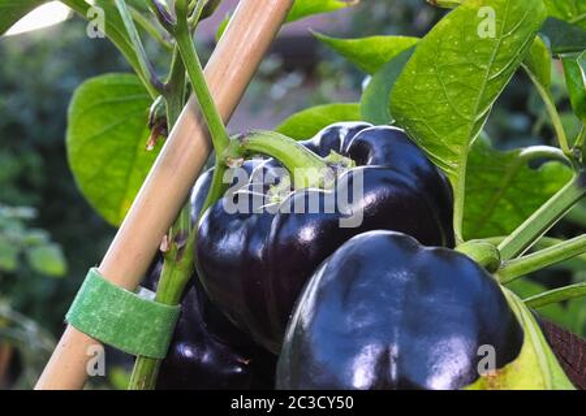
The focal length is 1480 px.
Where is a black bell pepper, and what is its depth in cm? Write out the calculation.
Position in the image: (301, 242)
Opposite edges: (205, 286), (429, 161)
Size in the image = √((429 - 205)² + (286 - 161)²) = 257 px
Actual size ≈ 8.0 cm
Depth = focal length × actual size / size in the image = 1480 × 8.0 / 257 = 46.1 cm
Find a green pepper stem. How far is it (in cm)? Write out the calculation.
Position in the image: (199, 81)
Opposite edges: (176, 4), (222, 151)
Size in the image = √((222 - 176)² + (151 - 4)²) = 154 px
Actual size ≈ 4.9 cm
Depth = focal length × actual size / size in the image = 1480 × 4.9 / 154 = 47.1 cm
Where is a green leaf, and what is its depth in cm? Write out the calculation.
Position in the image: (110, 142)
Opposite edges: (110, 74), (110, 222)
Size in the image = 222 - 74 = 148 px
Actual size ≈ 6.5 cm
Depth = focal length × actual size / size in the image = 1480 × 6.5 / 148 = 65.0 cm
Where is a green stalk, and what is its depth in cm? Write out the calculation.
Position in the image: (166, 297)
Opposite edges: (139, 389), (188, 203)
Size in the image = √((188 - 139)² + (389 - 203)²) = 192 px
Actual size ≈ 6.3 cm
Depth = focal length × actual size / size in the image = 1480 × 6.3 / 192 = 48.6 cm
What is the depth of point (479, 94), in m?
0.471
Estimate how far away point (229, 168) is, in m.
0.475
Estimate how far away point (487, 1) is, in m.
0.455
